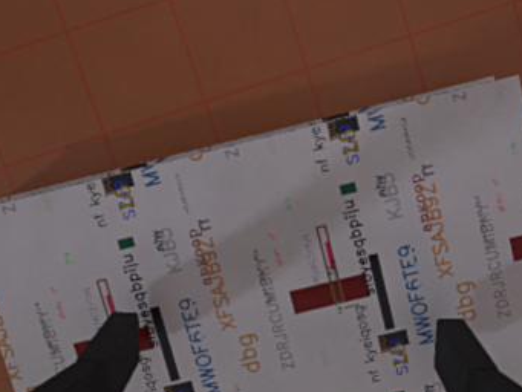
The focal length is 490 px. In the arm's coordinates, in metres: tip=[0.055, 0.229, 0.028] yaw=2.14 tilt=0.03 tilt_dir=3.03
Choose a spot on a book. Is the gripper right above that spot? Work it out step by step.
Book: pixel (285, 300)
Spot straight below the gripper: (286, 328)
Offset right in the picture: about -0.001 m
Offset up in the picture: about 0.010 m
Picture right, in the arm's axes = (cos(yaw), sin(yaw)) = (cos(2.14), sin(2.14)) = (-0.539, 0.842)
Picture up, in the arm's axes = (-sin(yaw), cos(yaw)) = (-0.842, -0.539)
Move = offset right * picture right + offset up * picture up = -0.001 * (-0.539, 0.842) + 0.010 * (-0.842, -0.539) = (-0.008, -0.006) m
New position = tip + move = (0.055, 0.229) + (-0.008, -0.006) = (0.047, 0.223) m
Distance to move = sqrt((-0.008)^2 + (-0.006)^2) = 0.010 m
Lined up (within 0.02 m)? 0.010 < 0.02, so yes
